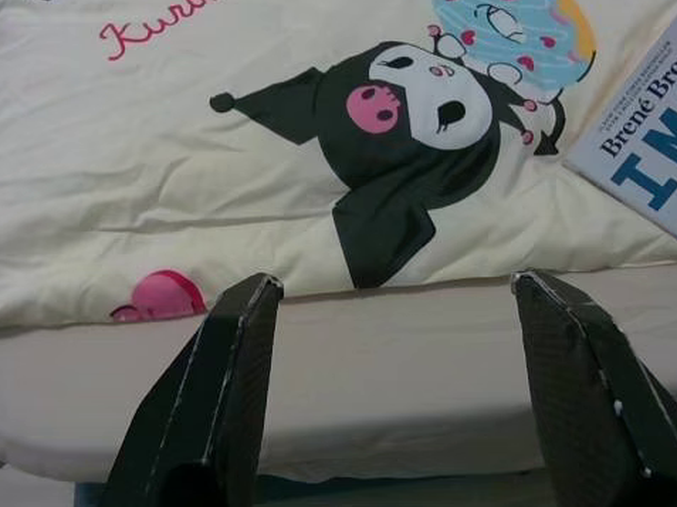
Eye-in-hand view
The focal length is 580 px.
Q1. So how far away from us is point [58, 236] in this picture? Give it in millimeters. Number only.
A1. 411

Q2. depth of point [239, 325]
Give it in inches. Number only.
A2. 3.4

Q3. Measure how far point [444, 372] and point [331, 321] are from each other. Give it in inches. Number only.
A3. 3.3

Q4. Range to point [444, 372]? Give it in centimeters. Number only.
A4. 38.8

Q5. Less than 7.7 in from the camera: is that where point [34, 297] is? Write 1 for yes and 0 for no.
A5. 0

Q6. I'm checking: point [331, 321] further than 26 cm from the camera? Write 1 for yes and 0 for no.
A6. 1

